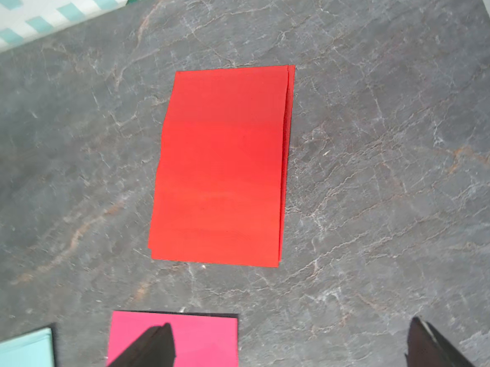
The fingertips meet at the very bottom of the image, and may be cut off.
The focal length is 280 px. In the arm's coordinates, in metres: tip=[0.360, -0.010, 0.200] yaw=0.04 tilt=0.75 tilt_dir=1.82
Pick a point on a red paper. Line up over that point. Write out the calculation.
Red paper: pixel (221, 163)
Spot straight below the gripper: (323, 299)
Offset right in the picture ≈ -0.113 m
Offset up in the picture ≈ 0.135 m
Picture right, in the arm's axes = (cos(yaw), sin(yaw)) = (cos(0.04), sin(0.04)) = (0.999, 0.040)
Picture up, in the arm's axes = (-sin(yaw), cos(yaw)) = (-0.040, 0.999)
Move = offset right × picture right + offset up × picture up = -0.113 × (0.999, 0.040) + 0.135 × (-0.040, 0.999) = (-0.118, 0.130) m
Goal = tip + move = (0.360, -0.010) + (-0.118, 0.130) = (0.242, 0.120) m
Distance to move = √((-0.118)² + 0.130²) = 0.176 m
Lined up before the move (within 0.02 m)? 0.176 ≥ 0.02, so no
